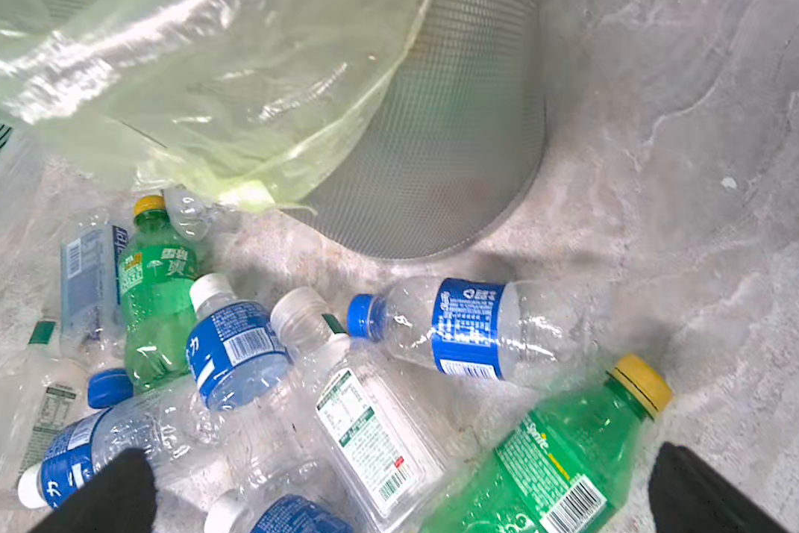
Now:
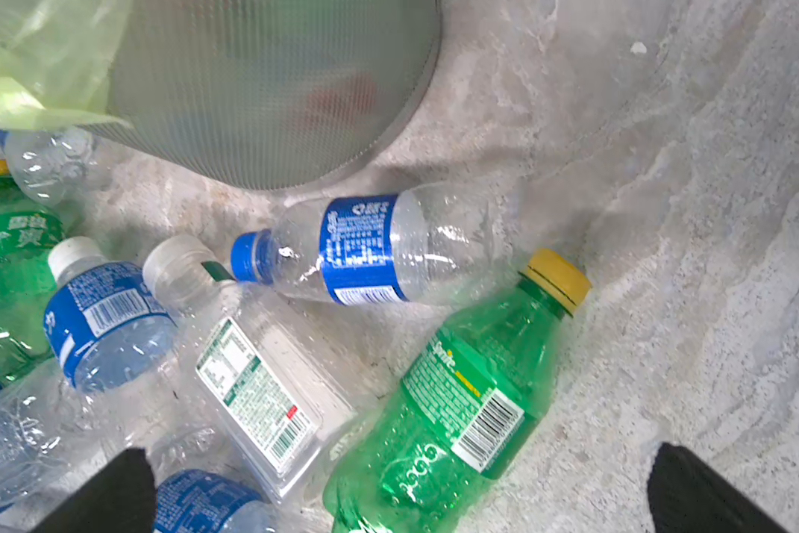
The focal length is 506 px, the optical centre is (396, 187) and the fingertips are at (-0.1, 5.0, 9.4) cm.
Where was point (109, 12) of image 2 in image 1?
[341, 147]
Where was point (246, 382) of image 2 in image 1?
[360, 428]
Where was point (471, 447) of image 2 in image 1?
[557, 524]
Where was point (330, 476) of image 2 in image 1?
[421, 525]
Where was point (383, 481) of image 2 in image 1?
out of view
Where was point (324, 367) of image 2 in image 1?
[418, 425]
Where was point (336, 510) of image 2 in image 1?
out of view
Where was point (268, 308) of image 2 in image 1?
[370, 362]
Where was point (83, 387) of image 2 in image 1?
[217, 407]
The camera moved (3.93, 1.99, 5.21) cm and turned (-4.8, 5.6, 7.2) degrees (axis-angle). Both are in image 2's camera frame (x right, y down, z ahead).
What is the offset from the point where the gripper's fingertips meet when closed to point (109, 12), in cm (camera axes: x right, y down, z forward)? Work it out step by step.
In image 1: (341, 147)
Lens distortion: small
Corrected for the turn = (341, 147) rotated by (4.8, -5.6, -7.2) degrees = (282, 114)
Disparity in x = 282 − 109 = 173 px
Pixels from centre = 282 − 396 = -114 px
Depth = (focal length × move right − pixels from centre × move ahead) ÷ disparity = (506 × 3.93 − (-114) × 5.21) ÷ 173 = (1988.58 − (-593.94)) ÷ 173 = 2582.52 ÷ 173 = 14.9 cm
Right of the camera ≈ -8.5 cm
Down from the camera ≈ -4.9 cm
From the fingertips = (right, down, depth) − fingertips = (-8.5, -4.9, 14.9) − (-0.1, 5.0, 9.4) = (-8.4, -9.9, 5.5) cm
If I closed now, would that point be between the fingertips? no
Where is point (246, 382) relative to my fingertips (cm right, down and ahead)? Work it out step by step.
In image 1: (360, 428)
Lens distortion: small
Corrected for the turn = (360, 428) rotated by (4.8, -5.6, -7.2) degrees = (339, 385)
Disparity in x = 339 − 246 = 93 px
Pixels from centre = 339 − 396 = -57 px
Depth = (focal length × move right − pixels from centre × move ahead) ÷ disparity = (506 × 3.93 − (-57) × 5.21) ÷ 93 = (1988.58 − (-296.97)) ÷ 93 = 2285.55 ÷ 93 = 24.6 cm
Right of the camera ≈ -7.3 cm
Down from the camera ≈ 8.9 cm
From the fingertips = (right, down, depth) − fingertips = (-7.3, 8.9, 24.6) − (-0.1, 5.0, 9.4) = (-7.2, 3.9, 15.2) cm
If I closed now, would that point be between the fingertips? no
